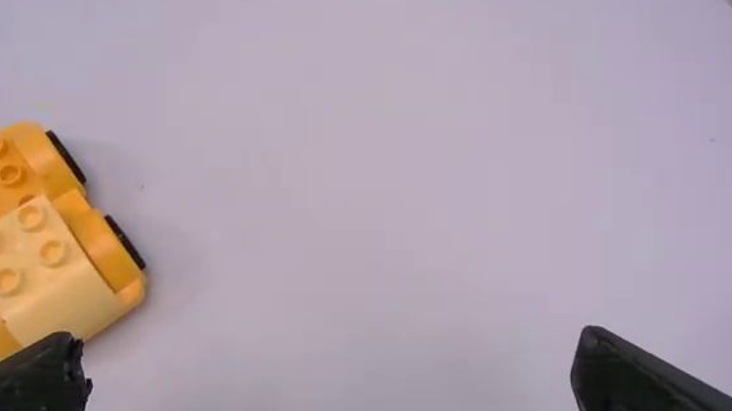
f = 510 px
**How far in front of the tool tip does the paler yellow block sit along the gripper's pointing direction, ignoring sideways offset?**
Roughly 7.0 cm.

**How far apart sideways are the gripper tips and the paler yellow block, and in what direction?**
9.6 cm left, more or less.

